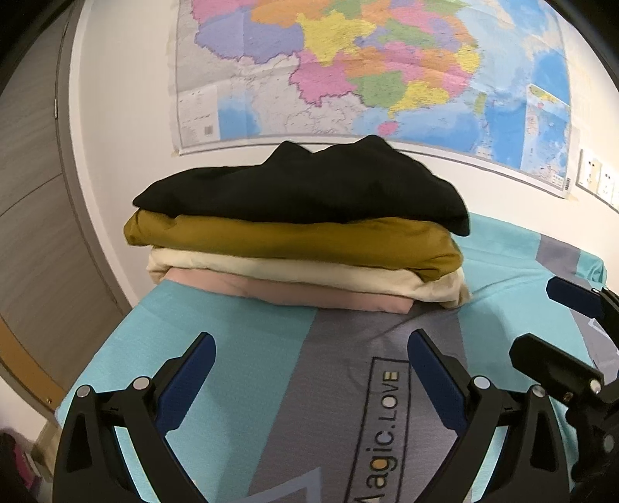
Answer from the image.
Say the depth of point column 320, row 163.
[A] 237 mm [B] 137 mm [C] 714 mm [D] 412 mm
[A]
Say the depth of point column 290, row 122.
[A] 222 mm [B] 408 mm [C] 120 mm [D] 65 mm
[B]
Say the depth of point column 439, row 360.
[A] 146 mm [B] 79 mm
[B]
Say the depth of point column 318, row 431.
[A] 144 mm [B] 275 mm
[A]
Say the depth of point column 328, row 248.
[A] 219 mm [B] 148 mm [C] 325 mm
[A]
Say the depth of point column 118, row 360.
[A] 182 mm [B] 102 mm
[A]
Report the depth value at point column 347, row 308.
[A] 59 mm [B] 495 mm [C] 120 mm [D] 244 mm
[D]
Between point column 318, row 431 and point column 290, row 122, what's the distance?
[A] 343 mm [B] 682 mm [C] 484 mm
[C]
